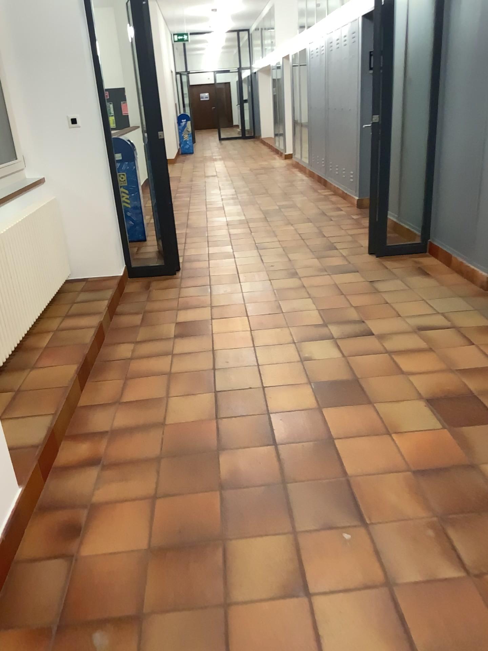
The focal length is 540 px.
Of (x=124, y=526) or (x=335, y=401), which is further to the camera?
(x=335, y=401)

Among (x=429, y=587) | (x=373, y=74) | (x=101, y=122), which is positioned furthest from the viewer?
(x=373, y=74)

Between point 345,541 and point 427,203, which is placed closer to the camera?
point 345,541

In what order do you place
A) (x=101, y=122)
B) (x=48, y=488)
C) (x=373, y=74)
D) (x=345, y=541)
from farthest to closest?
(x=373, y=74) > (x=101, y=122) > (x=48, y=488) > (x=345, y=541)

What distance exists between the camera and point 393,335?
3.22 m

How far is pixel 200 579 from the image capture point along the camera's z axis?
1.69 meters

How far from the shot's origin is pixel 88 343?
3.24 m

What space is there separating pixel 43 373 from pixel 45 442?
684mm

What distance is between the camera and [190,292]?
13.8 ft

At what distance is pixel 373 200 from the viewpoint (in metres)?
4.70

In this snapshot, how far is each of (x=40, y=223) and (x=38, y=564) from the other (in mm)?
2336

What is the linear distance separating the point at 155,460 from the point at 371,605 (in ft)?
3.44

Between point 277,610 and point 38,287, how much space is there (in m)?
2.48

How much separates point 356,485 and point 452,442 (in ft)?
1.62

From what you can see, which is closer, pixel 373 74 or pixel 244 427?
pixel 244 427

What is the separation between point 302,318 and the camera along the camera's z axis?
11.7 feet

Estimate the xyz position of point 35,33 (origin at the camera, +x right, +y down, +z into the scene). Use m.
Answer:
(-1.42, -1.96, 3.72)

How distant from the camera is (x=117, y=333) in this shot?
11.7ft

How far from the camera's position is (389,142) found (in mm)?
4539

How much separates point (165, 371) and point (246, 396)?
0.55 m

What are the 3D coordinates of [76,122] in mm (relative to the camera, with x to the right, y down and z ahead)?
(-1218, -1435, 3967)

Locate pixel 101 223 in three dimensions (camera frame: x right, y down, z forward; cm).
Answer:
(-111, -74, 425)

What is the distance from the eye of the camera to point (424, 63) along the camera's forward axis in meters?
4.33
